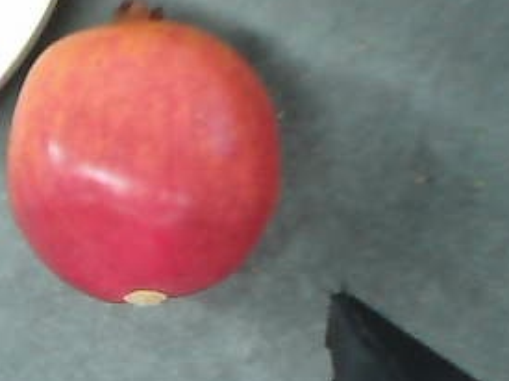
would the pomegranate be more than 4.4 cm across yes
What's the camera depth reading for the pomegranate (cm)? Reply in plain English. It's roughly 20 cm from the lens.
